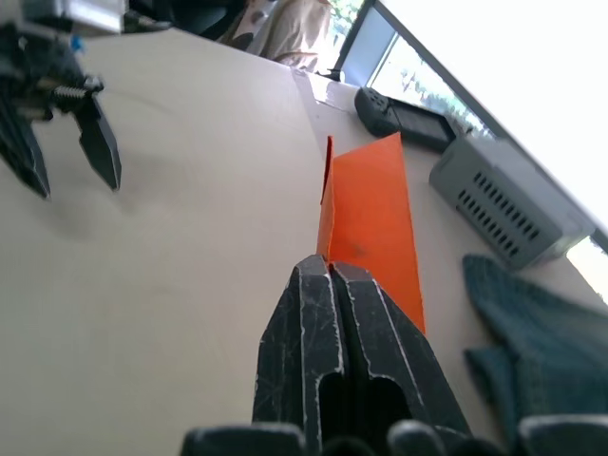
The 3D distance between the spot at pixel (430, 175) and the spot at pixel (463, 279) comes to 0.199 meters.
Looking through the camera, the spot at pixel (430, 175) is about 0.555 meters away.
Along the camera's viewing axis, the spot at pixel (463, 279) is 0.411 meters out.
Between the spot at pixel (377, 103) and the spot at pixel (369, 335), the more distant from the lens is the spot at pixel (377, 103).
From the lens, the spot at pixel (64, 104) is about 0.257 meters away.
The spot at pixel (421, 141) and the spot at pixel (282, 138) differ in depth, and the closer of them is the spot at pixel (282, 138).
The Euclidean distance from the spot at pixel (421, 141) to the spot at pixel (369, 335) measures 0.611 meters.
